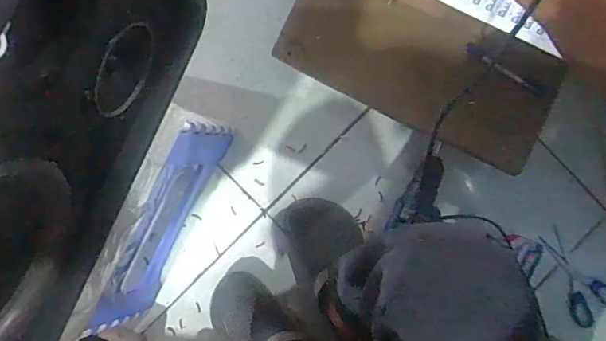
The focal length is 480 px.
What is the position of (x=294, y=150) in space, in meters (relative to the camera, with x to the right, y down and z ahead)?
(-0.014, -0.032, 0.761)

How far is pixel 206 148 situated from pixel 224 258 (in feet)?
0.65

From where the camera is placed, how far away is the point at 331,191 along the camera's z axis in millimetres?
770

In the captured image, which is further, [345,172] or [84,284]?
[345,172]

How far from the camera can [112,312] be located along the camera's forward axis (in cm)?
59.0

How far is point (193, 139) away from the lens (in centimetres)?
57.5

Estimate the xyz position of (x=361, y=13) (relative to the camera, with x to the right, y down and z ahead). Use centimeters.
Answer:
(8.7, -23.1, 70.5)

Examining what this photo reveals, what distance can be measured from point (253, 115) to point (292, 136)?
0.231 ft

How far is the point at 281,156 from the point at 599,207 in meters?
0.54

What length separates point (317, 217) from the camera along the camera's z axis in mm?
743

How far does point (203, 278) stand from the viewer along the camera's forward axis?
749 mm

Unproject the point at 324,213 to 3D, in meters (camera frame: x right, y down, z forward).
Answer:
(0.033, 0.067, 0.739)

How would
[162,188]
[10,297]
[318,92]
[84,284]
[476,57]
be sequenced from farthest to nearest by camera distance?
[318,92]
[476,57]
[162,188]
[84,284]
[10,297]

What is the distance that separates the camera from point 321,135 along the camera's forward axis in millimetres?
760

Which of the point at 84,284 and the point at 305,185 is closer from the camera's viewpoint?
the point at 84,284

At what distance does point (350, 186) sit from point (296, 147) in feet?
0.35

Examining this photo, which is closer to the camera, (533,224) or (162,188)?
(162,188)

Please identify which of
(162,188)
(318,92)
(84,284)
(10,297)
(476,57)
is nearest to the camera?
(10,297)

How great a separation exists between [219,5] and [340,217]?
383 millimetres

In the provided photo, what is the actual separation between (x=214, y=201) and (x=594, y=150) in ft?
1.92

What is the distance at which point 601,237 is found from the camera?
0.81 meters

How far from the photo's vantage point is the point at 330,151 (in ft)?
2.50

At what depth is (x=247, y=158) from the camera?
29.77 inches
